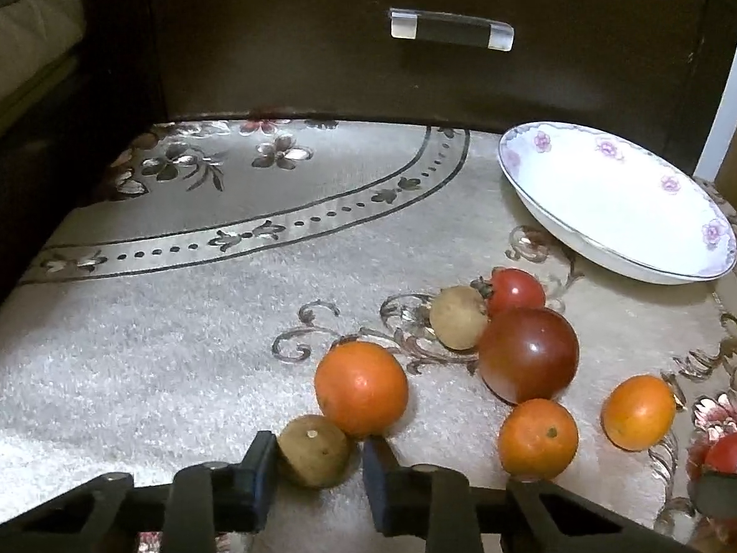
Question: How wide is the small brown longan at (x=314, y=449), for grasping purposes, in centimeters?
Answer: 2.7 cm.

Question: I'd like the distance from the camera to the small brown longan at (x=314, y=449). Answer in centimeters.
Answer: 14.6 cm.

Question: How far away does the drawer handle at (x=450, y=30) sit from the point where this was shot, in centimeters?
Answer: 26.2 cm.

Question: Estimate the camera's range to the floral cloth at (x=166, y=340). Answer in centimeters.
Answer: 20.2 cm.

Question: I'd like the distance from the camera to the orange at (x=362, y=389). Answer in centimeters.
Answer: 15.2 cm.

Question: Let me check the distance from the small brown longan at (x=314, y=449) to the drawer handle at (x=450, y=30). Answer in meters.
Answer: 0.290 m.

